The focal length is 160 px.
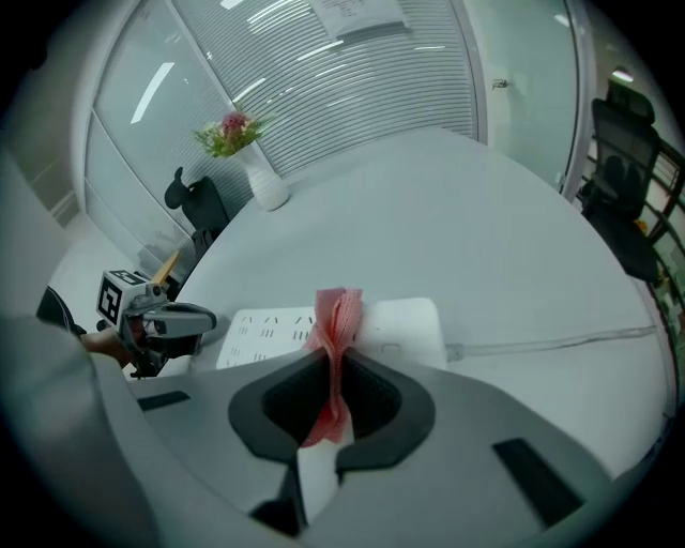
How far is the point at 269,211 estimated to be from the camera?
493 millimetres

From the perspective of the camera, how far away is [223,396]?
4.1 centimetres

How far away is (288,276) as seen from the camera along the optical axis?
0.245 metres

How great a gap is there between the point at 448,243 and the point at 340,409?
0.200 metres

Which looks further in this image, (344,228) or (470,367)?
(344,228)

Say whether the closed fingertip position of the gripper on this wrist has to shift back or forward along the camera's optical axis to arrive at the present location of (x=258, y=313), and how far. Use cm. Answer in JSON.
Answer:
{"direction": "forward", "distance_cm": 7.0}

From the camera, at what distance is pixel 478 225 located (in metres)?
0.165

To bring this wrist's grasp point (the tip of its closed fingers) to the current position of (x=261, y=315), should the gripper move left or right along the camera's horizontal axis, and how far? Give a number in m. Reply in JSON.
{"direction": "left", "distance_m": 0.082}

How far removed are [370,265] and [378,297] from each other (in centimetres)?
4.4

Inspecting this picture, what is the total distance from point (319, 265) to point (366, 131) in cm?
73.8

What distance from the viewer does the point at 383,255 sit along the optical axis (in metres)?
0.197

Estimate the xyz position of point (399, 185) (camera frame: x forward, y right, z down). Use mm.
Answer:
(285, 120, -167)

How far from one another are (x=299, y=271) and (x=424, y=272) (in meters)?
0.173

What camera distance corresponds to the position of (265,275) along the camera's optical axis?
27.3 cm

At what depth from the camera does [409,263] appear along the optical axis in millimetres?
175

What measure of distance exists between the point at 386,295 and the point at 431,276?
0.052 meters

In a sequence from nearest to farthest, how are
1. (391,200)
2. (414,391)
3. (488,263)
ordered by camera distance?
(414,391)
(488,263)
(391,200)

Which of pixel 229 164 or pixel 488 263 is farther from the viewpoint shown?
pixel 229 164

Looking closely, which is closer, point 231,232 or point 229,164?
point 231,232

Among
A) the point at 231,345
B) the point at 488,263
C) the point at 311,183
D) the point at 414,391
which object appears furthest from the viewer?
the point at 311,183

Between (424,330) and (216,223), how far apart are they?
1.146 meters

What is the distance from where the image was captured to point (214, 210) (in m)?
0.786

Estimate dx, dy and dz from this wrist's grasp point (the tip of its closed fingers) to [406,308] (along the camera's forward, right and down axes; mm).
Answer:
(13, 60, -23)

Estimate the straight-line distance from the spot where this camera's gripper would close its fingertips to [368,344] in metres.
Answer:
0.030

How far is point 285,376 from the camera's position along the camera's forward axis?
0.224ft

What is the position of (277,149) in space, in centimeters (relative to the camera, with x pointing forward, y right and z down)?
(67.0, -30.7, -61.1)

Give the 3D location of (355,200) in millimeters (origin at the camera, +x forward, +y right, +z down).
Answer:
(309, 34, -141)
